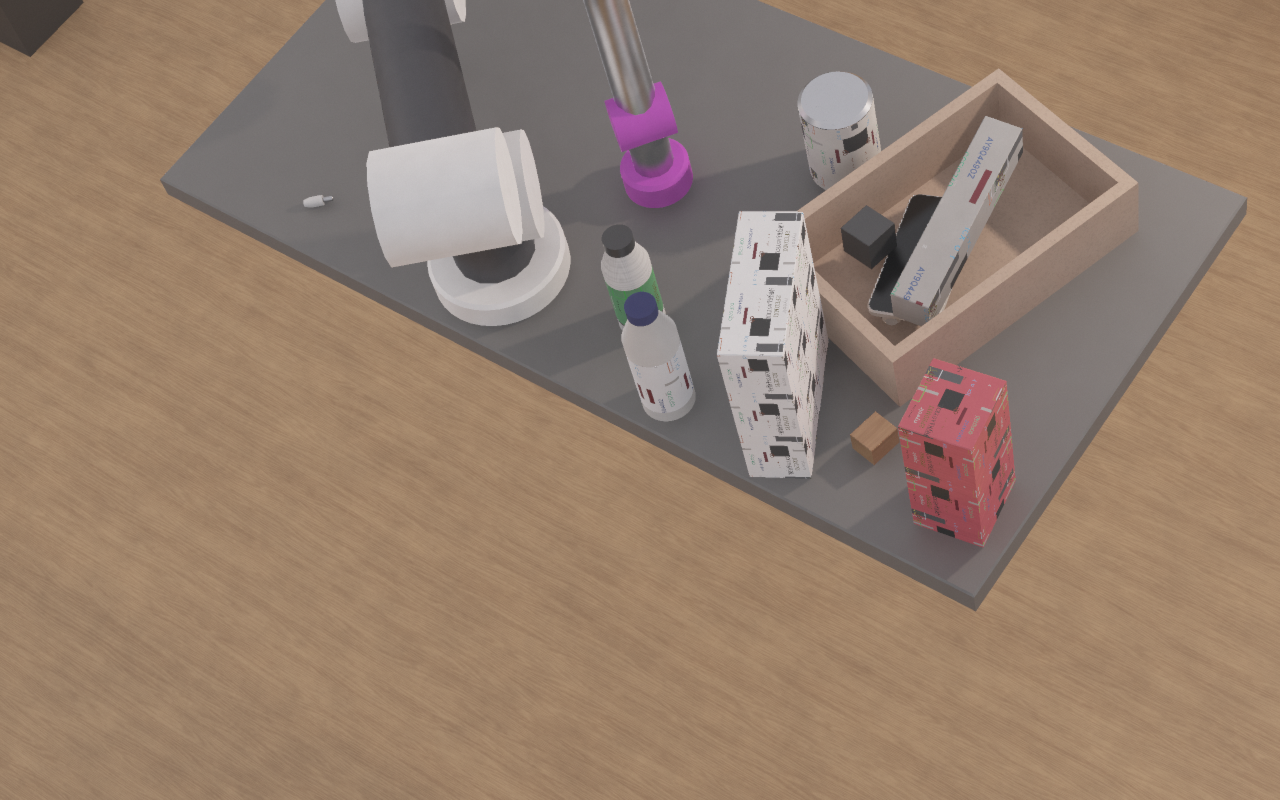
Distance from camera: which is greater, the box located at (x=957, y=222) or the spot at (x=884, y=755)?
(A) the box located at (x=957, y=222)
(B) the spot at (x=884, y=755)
(B) the spot at (x=884, y=755)
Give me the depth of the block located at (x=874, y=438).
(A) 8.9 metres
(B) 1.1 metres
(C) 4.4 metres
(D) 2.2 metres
(D) 2.2 metres
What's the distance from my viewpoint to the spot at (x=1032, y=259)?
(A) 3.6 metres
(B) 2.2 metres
(B) 2.2 metres
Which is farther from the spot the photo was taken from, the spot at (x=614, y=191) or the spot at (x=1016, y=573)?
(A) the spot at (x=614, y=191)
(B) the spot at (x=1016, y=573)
(B) the spot at (x=1016, y=573)
